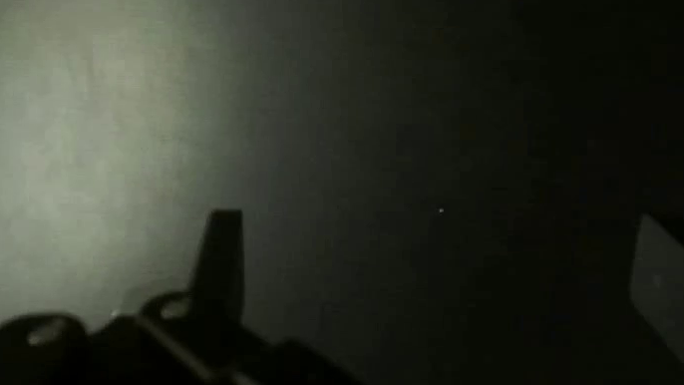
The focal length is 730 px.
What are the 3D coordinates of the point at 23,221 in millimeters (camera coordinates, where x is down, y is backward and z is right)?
(20, -486, -215)

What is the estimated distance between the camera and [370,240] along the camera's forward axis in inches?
16.75

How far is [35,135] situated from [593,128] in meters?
0.347

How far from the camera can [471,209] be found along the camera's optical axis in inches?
16.09

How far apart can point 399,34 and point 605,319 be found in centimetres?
18.8

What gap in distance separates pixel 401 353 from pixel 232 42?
20.7cm

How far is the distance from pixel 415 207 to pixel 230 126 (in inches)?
4.76

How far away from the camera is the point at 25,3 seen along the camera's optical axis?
46.6 cm

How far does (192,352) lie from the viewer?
0.347ft

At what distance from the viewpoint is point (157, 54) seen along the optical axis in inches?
17.57

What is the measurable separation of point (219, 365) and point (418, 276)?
0.329 metres

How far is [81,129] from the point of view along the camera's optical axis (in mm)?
467

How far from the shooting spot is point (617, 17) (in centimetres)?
37.7

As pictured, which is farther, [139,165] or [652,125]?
[139,165]

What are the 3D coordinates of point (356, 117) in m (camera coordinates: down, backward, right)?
(-0.043, -0.418, 0.008)

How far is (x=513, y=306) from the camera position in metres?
0.410

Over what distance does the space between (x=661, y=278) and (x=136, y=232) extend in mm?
368

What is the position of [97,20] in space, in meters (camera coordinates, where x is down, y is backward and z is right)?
(-0.110, -0.454, -0.157)

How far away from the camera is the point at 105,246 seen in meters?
0.472
